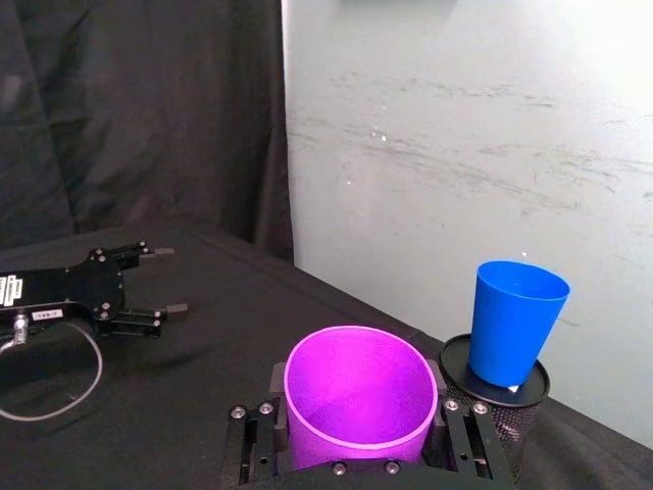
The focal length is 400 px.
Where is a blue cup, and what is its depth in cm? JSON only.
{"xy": [520, 298], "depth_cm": 26.5}
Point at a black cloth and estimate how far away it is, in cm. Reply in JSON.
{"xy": [148, 431], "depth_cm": 35.9}
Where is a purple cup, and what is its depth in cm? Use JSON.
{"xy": [361, 392], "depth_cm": 16.7}
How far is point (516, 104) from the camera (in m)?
0.62
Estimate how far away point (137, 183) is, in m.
0.80
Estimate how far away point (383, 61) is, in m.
0.77
